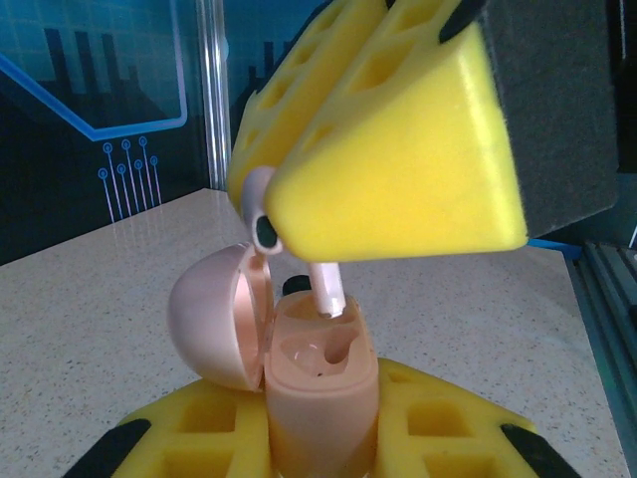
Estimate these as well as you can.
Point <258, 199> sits 6.4 centimeters from the camera.
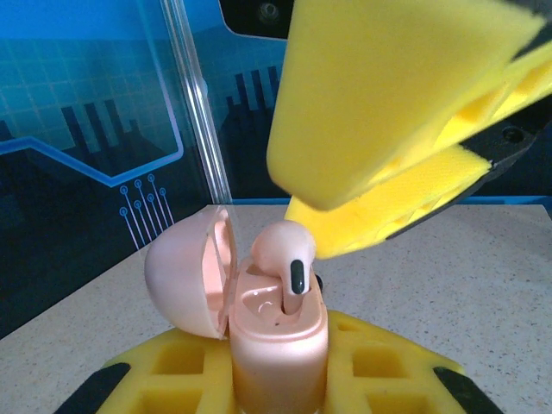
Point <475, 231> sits 50.5 centimeters from the camera.
